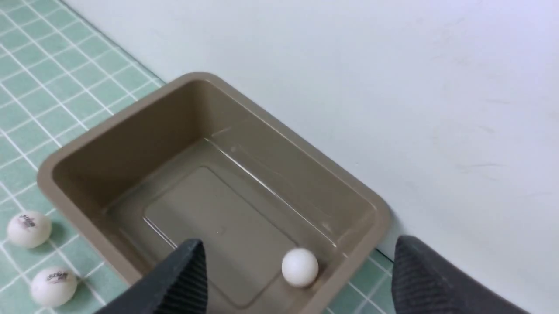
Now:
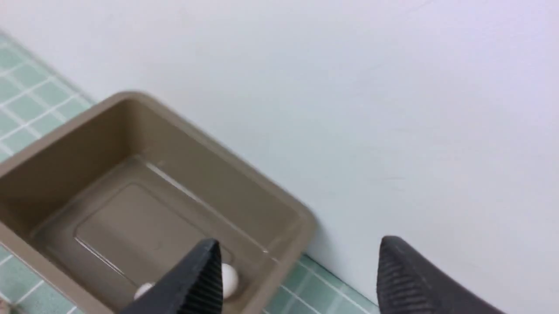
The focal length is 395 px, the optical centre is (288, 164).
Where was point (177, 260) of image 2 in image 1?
[241, 247]
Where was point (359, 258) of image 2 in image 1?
hidden
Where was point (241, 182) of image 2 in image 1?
[309, 168]
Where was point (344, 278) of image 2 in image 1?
hidden
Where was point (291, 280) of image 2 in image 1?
[359, 277]
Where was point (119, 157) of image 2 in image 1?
[190, 140]
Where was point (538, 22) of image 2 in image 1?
out of view
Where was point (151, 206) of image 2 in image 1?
[217, 190]
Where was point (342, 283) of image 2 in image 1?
hidden
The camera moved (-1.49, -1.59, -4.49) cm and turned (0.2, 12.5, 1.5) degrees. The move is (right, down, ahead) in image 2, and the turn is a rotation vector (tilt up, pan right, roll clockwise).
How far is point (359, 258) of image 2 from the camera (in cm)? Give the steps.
Match in image 1: hidden, so can't triangulate
Depth by eye: about 48.1 cm
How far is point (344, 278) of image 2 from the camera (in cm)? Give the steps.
Match in image 1: hidden, so can't triangulate
Depth by eye: about 51.1 cm
